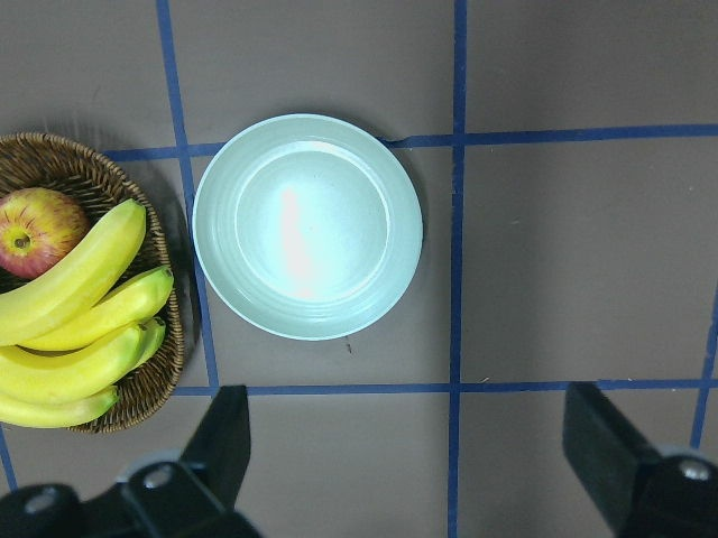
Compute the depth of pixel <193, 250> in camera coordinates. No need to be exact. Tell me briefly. Depth: 19 inches.
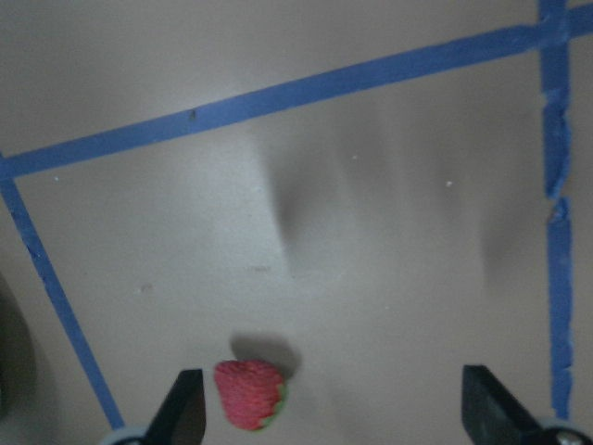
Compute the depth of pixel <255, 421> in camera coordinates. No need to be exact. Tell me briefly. Depth: 9 inches.
